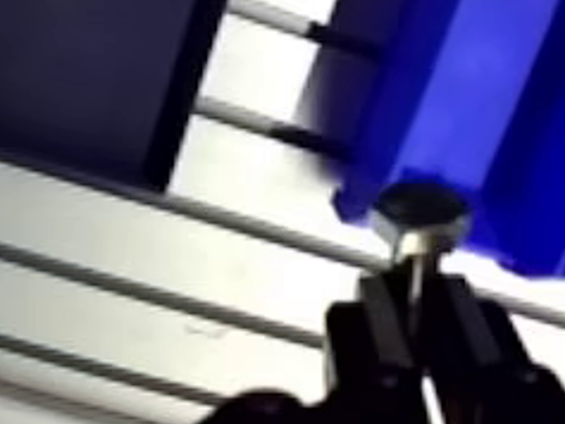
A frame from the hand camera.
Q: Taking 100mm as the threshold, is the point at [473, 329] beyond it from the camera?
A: Yes.
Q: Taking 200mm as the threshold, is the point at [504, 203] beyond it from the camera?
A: Yes.
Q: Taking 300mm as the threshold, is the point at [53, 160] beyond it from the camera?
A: Yes.
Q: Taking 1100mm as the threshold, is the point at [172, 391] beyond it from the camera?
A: No.
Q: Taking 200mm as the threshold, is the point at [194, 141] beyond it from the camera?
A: Yes.
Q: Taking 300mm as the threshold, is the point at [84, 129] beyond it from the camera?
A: Yes.
